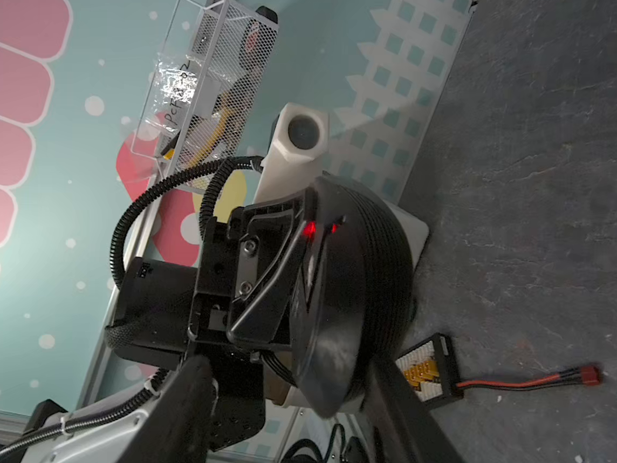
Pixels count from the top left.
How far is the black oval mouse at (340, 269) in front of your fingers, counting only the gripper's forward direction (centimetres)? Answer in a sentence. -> The along-axis distance from the fingertips to the black oval mouse at (340, 269) works out to 1.7 cm.
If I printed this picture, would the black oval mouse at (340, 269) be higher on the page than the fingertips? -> Yes.
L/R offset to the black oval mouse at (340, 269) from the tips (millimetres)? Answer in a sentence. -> The sideways correction needed to align the end effector with the black oval mouse at (340, 269) is 14 mm to the right.
